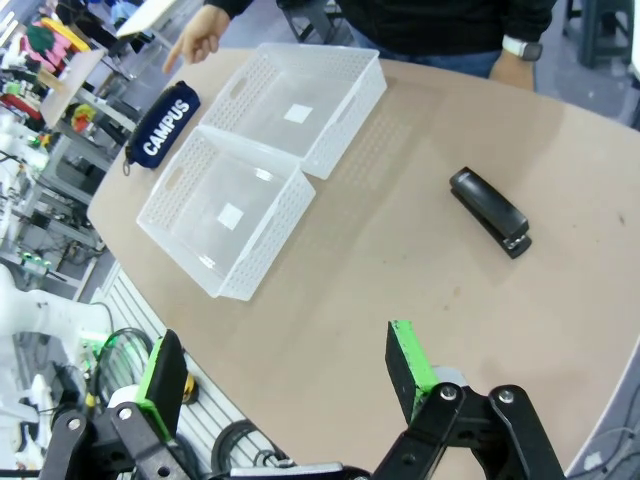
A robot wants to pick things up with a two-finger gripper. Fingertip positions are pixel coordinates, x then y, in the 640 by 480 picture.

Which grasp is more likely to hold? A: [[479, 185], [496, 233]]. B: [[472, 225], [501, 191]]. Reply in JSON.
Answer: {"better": "B", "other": "too_narrow"}

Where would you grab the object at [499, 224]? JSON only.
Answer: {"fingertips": [[470, 222], [504, 194]]}

